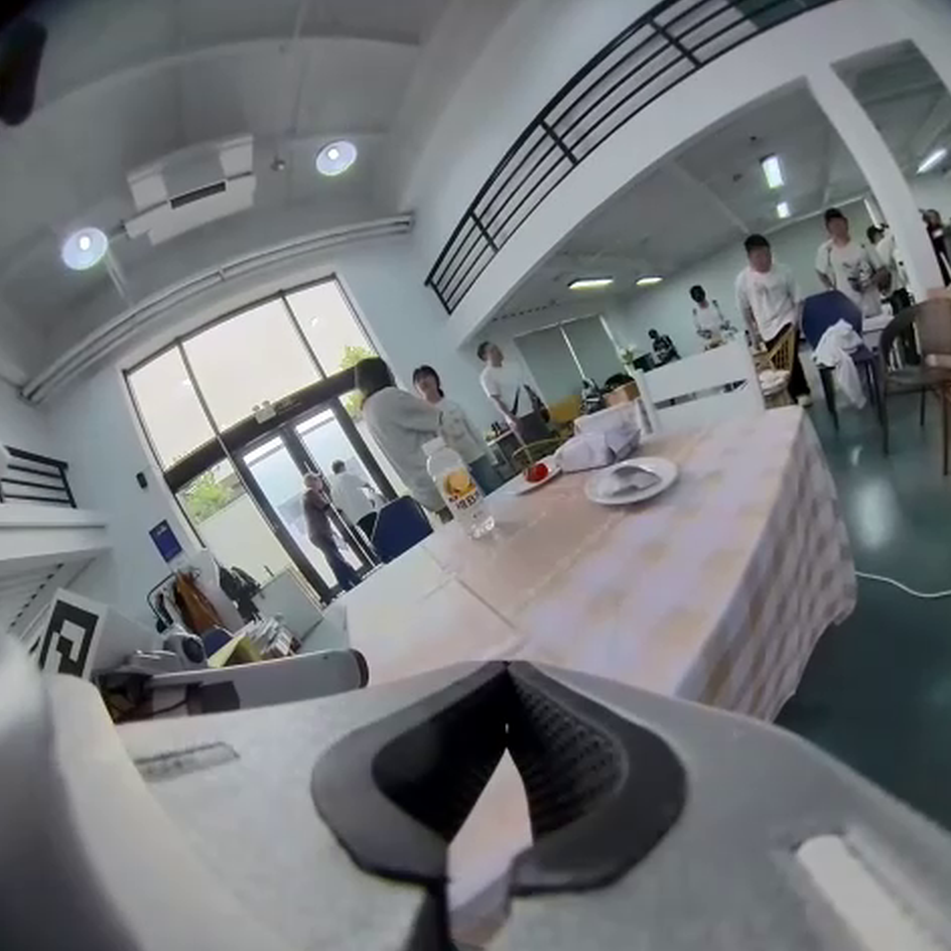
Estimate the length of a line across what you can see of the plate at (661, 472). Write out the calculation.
True size: about 13.3 cm
Edge pixels: (586, 493), (678, 470)
Size in the image = sqrt((678 - 586)^2 + (493 - 470)^2) = 95 px
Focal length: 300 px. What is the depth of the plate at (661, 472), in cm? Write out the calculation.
Depth = focal length * true size / size in the image = 300 * 13.3 / 95 = 42.0 cm
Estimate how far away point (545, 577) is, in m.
0.324
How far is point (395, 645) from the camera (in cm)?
33.4
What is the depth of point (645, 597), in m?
0.220
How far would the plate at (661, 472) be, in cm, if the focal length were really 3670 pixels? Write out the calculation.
Depth = focal length * true size / size in the image = 3670 * 13.3 / 95 = 513.8 cm
